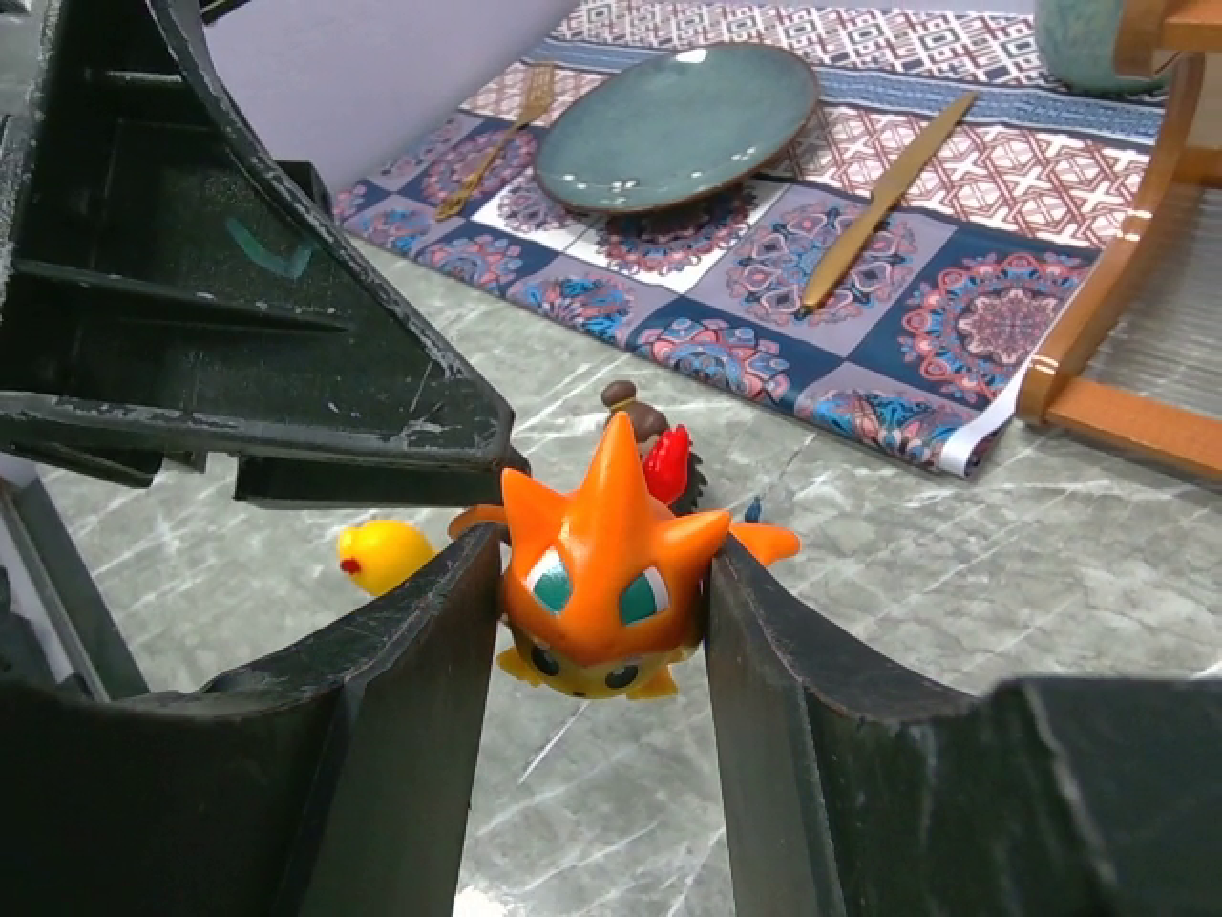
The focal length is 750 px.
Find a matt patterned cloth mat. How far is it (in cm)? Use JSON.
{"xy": [955, 323], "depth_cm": 38.1}
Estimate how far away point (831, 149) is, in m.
0.503
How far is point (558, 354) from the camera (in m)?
0.465
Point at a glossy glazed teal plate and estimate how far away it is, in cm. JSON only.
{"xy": [669, 127], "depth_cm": 57.1}
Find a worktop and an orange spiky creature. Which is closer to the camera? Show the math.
Worktop: at (917, 631), depth ~ 29.4 cm
Orange spiky creature: at (610, 564), depth ~ 12.2 cm
Compare the depths: 12.2 < 29.4
Answer: orange spiky creature
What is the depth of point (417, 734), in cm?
9.2
